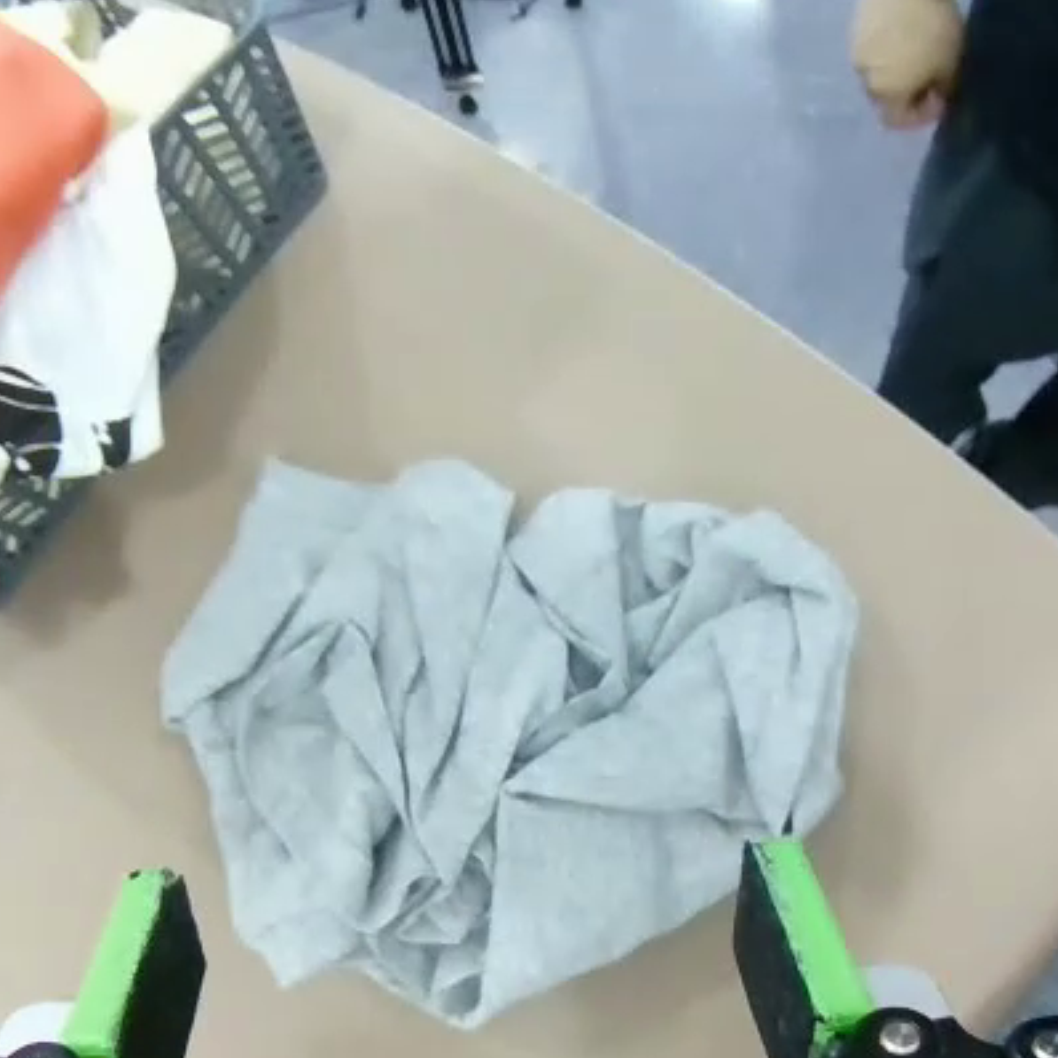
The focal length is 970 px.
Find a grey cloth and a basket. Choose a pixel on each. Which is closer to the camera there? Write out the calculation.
Grey cloth: pixel (490, 748), depth: about 33.0 cm
Basket: pixel (243, 176), depth: about 37.2 cm
Comparison: 33.0 < 37.2
Closer to the camera: grey cloth
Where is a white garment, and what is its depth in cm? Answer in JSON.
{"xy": [75, 317], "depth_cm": 30.8}
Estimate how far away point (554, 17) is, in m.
1.424
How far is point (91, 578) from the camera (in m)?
0.417
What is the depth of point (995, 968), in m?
0.334
